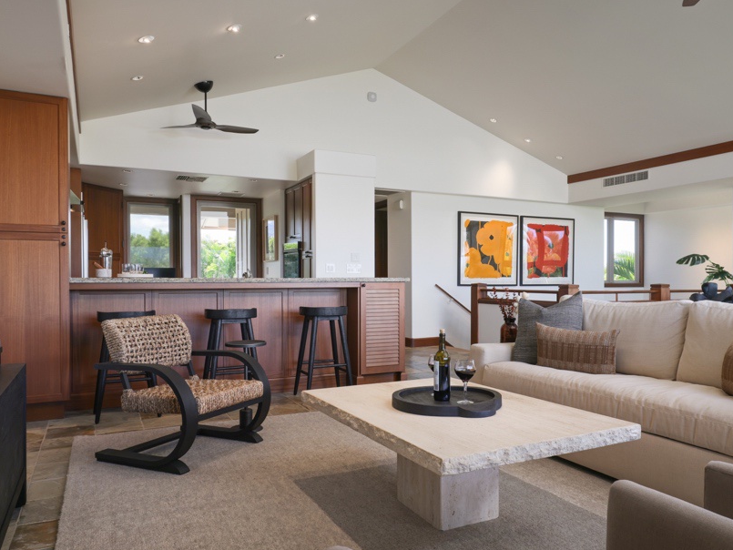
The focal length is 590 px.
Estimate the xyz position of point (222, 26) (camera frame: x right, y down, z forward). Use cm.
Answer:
(-115, -199, 482)

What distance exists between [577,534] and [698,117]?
253 inches

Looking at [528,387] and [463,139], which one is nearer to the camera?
[528,387]

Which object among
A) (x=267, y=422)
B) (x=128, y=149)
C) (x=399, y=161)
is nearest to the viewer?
(x=267, y=422)

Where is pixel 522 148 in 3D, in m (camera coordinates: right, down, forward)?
(2.48, -1.99, 9.25)

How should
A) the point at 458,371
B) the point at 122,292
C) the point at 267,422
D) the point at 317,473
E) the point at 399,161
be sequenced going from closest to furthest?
the point at 458,371, the point at 317,473, the point at 267,422, the point at 122,292, the point at 399,161

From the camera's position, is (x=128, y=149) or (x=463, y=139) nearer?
(x=128, y=149)

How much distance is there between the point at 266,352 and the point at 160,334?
5.50 ft

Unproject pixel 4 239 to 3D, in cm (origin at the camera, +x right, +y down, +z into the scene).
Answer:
(-248, -25, 416)

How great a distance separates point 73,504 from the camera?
2603mm

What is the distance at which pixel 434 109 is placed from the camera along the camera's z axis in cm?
863

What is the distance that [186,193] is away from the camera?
8.74 meters

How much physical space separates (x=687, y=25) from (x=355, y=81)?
407 cm

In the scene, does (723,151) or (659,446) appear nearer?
(659,446)

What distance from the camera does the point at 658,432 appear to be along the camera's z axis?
2612 millimetres

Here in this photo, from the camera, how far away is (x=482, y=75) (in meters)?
7.39

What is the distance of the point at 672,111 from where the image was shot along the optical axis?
22.9ft

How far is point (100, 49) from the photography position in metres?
4.65

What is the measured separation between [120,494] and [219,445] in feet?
2.63

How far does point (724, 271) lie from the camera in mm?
7480

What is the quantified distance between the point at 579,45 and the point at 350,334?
391 centimetres

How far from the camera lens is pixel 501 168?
911 cm

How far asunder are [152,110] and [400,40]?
9.71 ft
